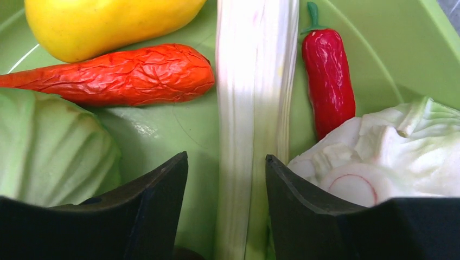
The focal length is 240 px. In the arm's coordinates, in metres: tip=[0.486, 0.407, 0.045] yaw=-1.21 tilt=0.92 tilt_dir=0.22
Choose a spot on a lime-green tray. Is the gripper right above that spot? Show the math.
Lime-green tray: pixel (401, 40)
Going straight down, the gripper lands at: (225, 158)
Gap right in the image ~ 0.106 m
Gap up in the image ~ 0.073 m
Image right, in the arm's axes = (cos(yaw), sin(yaw)) = (cos(-1.21), sin(-1.21)) = (0.353, -0.936)
Image up, in the arm's axes = (-sin(yaw), cos(yaw)) = (0.936, 0.353)
Move = gap right * image right + gap up * image up = 0.106 * (0.353, -0.936) + 0.073 * (0.936, 0.353) = (0.106, -0.073) m
Target = tip + move = (0.486, 0.407) + (0.106, -0.073) = (0.592, 0.334) m
Length of the move = sqrt(0.106**2 + (-0.073)**2) = 0.129 m
Lined up (within 0.02 m)? 0.129 >= 0.02, so no
